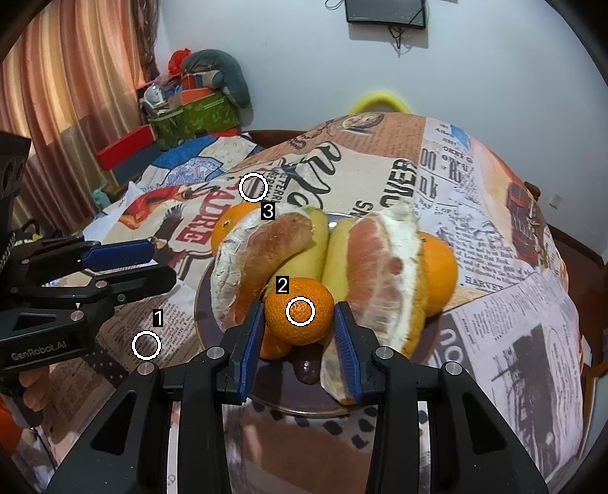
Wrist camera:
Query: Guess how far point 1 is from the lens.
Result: Point 1 appears at a camera distance of 159 mm.
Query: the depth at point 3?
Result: Measured from the camera, point 3 is 301 mm away.
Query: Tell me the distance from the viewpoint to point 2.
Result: From the viewpoint of this photo, point 2 is 111 mm away.
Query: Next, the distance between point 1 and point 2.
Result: The Euclidean distance from point 1 to point 2 measures 148 mm.
